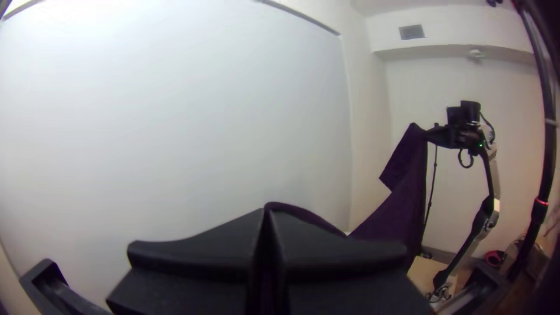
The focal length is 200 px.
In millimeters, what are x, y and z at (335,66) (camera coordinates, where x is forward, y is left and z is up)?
(1031, -407, 555)

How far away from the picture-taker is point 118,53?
419 mm

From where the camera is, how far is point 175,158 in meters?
0.579

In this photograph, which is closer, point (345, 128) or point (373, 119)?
point (345, 128)

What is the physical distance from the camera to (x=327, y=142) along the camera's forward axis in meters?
1.024

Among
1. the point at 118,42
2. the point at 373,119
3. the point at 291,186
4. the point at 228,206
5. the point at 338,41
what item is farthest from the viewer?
the point at 373,119

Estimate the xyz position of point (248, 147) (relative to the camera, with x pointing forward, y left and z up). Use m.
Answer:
(0.736, 0.064, 0.052)

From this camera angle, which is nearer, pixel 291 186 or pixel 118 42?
pixel 118 42

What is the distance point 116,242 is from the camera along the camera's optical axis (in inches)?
18.31

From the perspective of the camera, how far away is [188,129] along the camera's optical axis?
0.596 m

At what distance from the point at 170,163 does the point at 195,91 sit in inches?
9.47

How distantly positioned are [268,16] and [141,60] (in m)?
0.578

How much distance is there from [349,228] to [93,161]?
4.809 feet

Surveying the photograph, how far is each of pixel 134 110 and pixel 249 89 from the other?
0.413 meters

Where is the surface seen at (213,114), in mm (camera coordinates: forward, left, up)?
(642, 173, 156)

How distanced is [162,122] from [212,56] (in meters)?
0.285

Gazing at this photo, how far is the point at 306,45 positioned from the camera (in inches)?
34.54

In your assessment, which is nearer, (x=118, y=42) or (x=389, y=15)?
(x=118, y=42)

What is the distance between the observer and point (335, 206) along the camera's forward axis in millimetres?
1130

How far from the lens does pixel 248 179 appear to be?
0.750m

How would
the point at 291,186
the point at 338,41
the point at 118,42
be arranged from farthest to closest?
the point at 338,41, the point at 291,186, the point at 118,42

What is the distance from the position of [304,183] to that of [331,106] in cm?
44.7

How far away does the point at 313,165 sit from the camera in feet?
3.182
